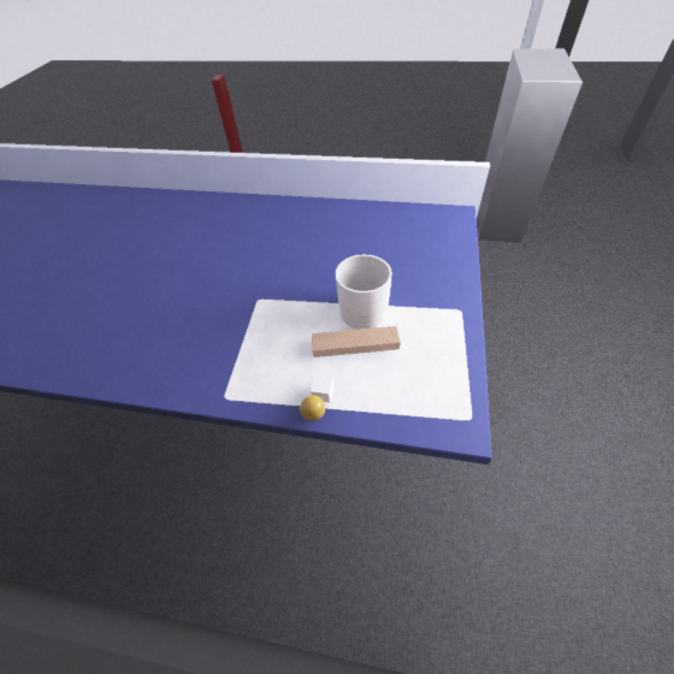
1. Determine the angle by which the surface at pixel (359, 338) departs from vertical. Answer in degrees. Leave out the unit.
90
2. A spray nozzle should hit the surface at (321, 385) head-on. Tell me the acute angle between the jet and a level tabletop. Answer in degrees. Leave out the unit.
89
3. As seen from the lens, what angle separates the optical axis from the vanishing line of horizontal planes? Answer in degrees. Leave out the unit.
51
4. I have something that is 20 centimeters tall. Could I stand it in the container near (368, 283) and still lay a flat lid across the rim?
No.
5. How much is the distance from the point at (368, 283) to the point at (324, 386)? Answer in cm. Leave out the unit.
28
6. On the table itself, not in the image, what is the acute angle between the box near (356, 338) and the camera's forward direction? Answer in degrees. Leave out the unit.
89
